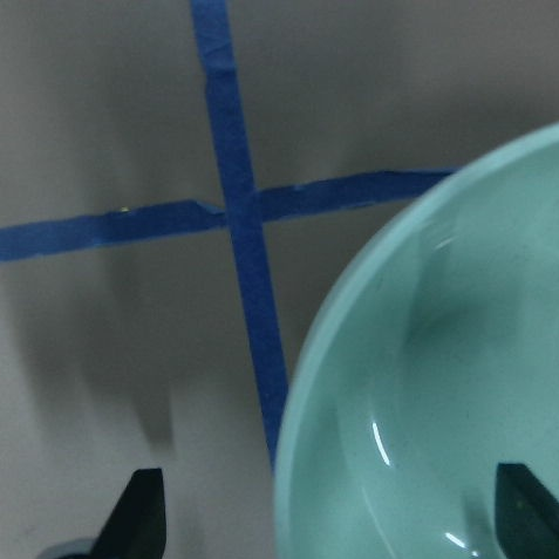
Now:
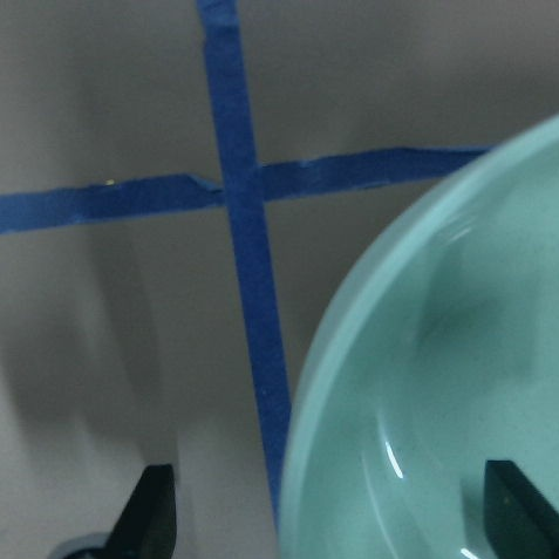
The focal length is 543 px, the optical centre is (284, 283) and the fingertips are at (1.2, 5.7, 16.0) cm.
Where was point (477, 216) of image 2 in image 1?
[457, 226]
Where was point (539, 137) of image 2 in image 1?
[510, 157]
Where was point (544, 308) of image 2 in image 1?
[522, 312]
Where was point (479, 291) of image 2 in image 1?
[461, 298]
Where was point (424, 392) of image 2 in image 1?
[413, 391]
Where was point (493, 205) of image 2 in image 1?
[472, 216]
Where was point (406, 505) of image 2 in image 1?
[398, 497]
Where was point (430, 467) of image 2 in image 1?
[422, 462]
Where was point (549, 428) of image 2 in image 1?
[532, 424]
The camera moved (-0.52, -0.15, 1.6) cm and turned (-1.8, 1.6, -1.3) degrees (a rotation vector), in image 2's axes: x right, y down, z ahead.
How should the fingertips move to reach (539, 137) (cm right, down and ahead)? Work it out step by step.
Match in image 1: (510, 157)
Lens distortion: small
Corrected for the turn = (510, 157) rotated by (1.8, -1.6, 1.3) degrees = (497, 145)
Disparity in x = 497 − 539 = -42 px
Pixels from centre = 497 − 284 = 213 px
Depth = (focal length × move right − pixels from centre × move ahead) ÷ disparity = (543 × (-0.52) − 213 × 1.6) ÷ (-42) = (-282.36 − 340.8) ÷ (-42) = -623.16 ÷ (-42) = 14.8 cm
Right of the camera = (x − centre x) × depth ÷ focal length = (539 − 284) × 14.8 ÷ 543 = 7.0 cm
Down from the camera = (y − centre y) × depth ÷ focal length = (137 − 283) × 14.8 ÷ 543 = -4.0 cm
From the fingertips = (right, down, depth) − fingertips = (7.0, -4.0, 14.8) − (1.2, 5.7, 16.0) = (5.8, -9.7, -1.2) cm
Between the fingers? no
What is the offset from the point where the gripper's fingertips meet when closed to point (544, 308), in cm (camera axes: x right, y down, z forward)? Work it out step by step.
Match in image 1: (522, 312)
Lens distortion: small
Corrected for the turn = (522, 312) rotated by (1.8, -1.6, 1.3) degrees = (503, 300)
Disparity in x = 503 − 544 = -41 px
Pixels from centre = 503 − 284 = 219 px
Depth = (focal length × move right − pixels from centre × move ahead) ÷ disparity = (543 × (-0.52) − 219 × 1.6) ÷ (-41) = (-282.36 − 350.4) ÷ (-41) = -632.76 ÷ (-41) = 15.4 cm
Right of the camera = (x − centre x) × depth ÷ focal length = (544 − 284) × 15.4 ÷ 543 = 7.4 cm
Down from the camera = (y − centre y) × depth ÷ focal length = (308 − 283) × 15.4 ÷ 543 = 0.7 cm
From the fingertips = (right, down, depth) − fingertips = (7.4, 0.7, 15.4) − (1.2, 5.7, 16.0) = (6.2, -5.0, -0.6) cm
Between the fingers? no
